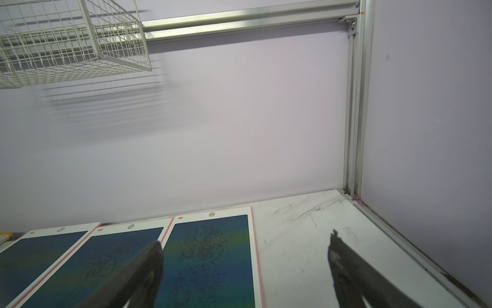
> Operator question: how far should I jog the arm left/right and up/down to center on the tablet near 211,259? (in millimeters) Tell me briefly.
Approximately 57 millimetres to the left and 206 millimetres down.
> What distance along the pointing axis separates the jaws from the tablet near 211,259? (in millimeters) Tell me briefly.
About 129 millimetres.
